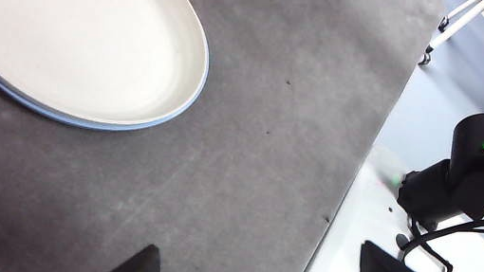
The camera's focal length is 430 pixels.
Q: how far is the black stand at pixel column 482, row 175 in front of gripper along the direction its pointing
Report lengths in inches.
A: 9.9in.
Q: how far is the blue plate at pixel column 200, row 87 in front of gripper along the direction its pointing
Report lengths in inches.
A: 10.9in.
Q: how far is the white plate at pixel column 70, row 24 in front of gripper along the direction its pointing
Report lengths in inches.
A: 10.6in.
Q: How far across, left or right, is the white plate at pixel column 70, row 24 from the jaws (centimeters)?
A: 16.0cm left.
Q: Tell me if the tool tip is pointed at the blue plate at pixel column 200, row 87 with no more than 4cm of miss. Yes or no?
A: No.
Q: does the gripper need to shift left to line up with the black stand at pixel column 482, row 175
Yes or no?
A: No.
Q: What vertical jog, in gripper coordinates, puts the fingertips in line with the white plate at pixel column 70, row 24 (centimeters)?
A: 4.5cm up.
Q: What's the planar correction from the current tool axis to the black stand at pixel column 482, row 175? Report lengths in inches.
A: 7.8in right and 3.3in down.
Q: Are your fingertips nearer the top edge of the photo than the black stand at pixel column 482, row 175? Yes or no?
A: No.
